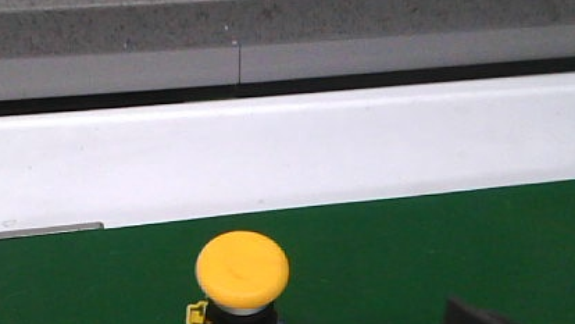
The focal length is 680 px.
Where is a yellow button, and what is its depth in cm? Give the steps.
Position in the image: (242, 269)
Edges: (196, 269), (288, 269)
Apparent size = 288 − 196 = 92 px
Real size ≈ 3.8 cm
Depth = focal length × real size ÷ apparent size = 680 × 3.8 ÷ 92 = 28.1 cm
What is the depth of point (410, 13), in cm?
52.2
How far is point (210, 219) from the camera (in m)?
0.389
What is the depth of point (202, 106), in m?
0.565
